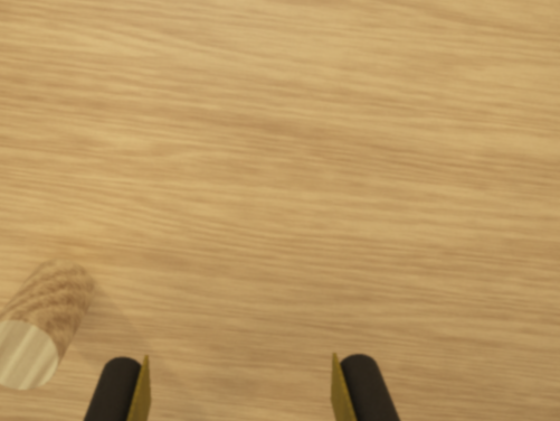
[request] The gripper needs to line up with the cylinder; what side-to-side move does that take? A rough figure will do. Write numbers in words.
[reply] seventy-three millimetres left
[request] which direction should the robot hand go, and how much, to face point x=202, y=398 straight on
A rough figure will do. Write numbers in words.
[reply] eighteen millimetres left, seventy-three millimetres down
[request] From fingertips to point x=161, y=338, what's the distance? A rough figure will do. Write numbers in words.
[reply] one hundred six millimetres
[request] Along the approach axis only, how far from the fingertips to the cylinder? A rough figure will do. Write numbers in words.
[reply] thirty-seven millimetres
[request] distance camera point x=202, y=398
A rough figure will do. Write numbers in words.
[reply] two hundred eighty-six millimetres
